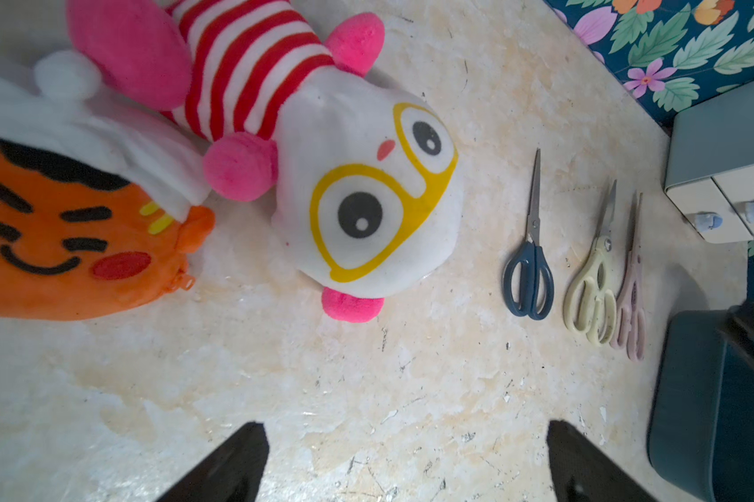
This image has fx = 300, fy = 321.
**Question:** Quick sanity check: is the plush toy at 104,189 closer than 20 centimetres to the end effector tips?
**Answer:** Yes

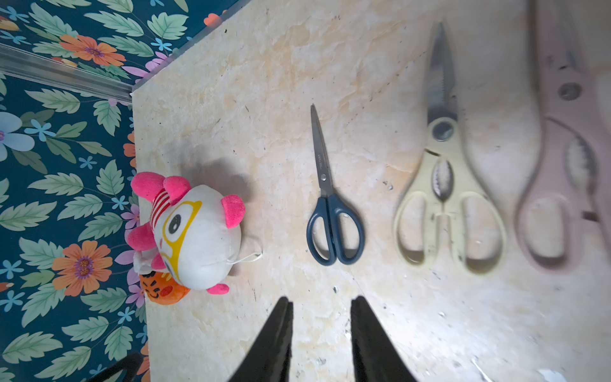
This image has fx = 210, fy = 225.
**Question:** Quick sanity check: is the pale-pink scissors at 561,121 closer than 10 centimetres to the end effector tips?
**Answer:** No

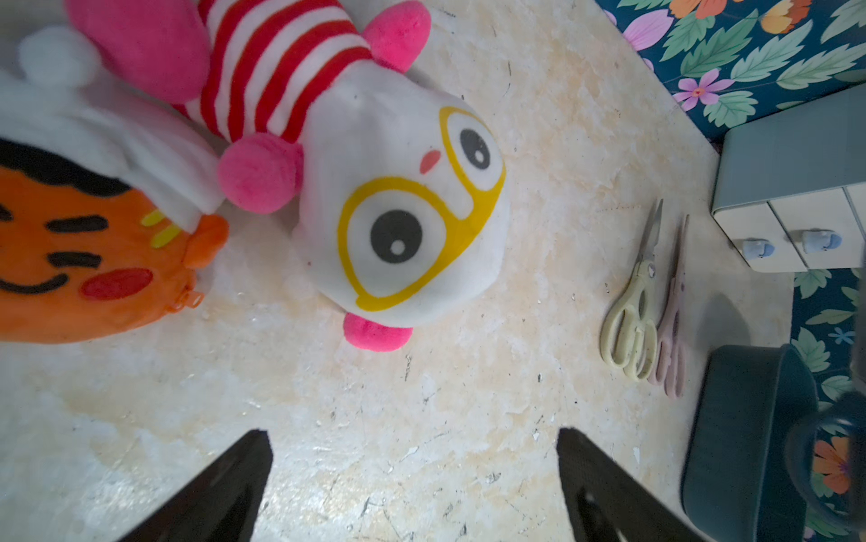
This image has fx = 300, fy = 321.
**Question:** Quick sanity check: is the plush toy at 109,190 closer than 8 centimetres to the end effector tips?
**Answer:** No

